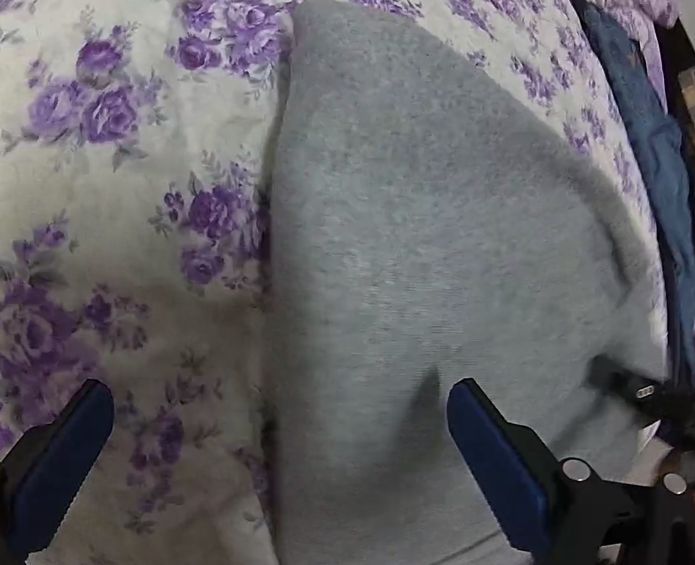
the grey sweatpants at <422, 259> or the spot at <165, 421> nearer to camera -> the spot at <165, 421>
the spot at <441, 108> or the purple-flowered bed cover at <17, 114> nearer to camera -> the purple-flowered bed cover at <17, 114>
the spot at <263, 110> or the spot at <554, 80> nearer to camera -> the spot at <263, 110>
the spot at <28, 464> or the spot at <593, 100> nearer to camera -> the spot at <28, 464>
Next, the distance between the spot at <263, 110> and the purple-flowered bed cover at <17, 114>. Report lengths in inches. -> 3.8 inches
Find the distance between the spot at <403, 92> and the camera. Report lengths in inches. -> 5.8 inches
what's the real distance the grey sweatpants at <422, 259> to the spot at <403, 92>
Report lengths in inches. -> 2.6 inches
